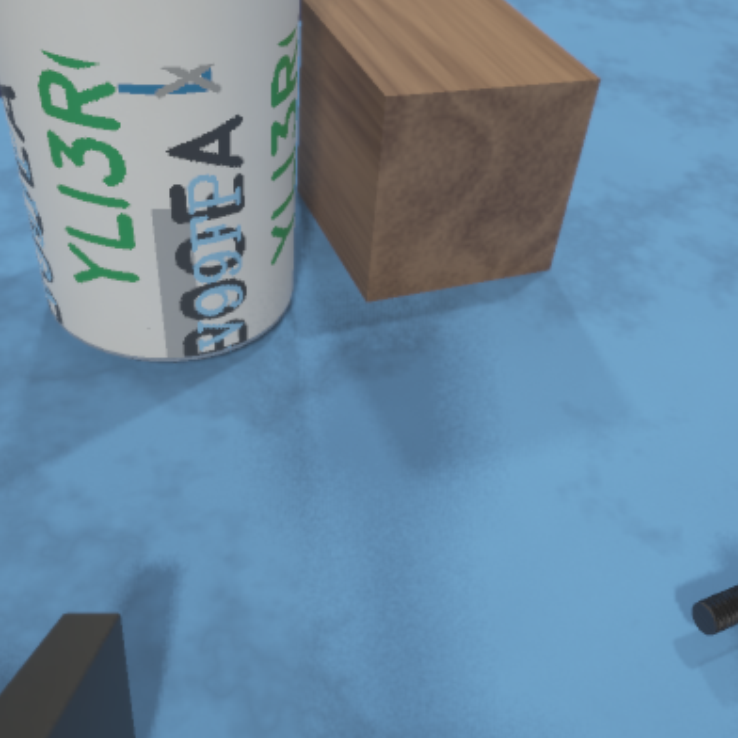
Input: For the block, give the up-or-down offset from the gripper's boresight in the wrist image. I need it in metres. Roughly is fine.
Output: 0.07 meters up
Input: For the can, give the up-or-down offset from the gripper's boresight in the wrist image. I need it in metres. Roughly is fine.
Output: 0.07 meters up
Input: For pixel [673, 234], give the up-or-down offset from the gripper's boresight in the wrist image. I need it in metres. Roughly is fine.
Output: 0.04 meters up
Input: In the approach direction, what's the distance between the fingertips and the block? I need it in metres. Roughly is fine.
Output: approx. 0.09 meters
